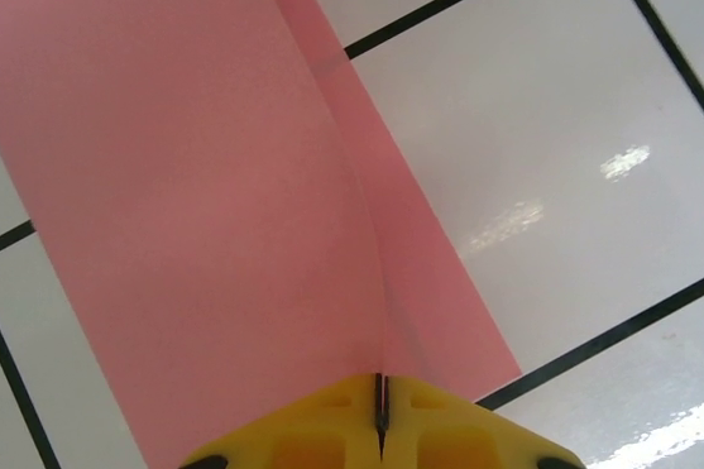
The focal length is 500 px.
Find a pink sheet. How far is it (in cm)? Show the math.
Pixel: (180, 114)
Edges: (45, 242), (363, 91)
Size in pixels = √((363 - 45)² + (242 - 91)²) = 352 px
Actual size ≈ 9.8 cm
Distance = focal length × actual size / size in pixels = 500 × 9.8 / 352 = 13.9 cm
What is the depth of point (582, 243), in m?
0.131
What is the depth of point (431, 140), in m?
0.135
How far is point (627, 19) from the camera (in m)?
0.135
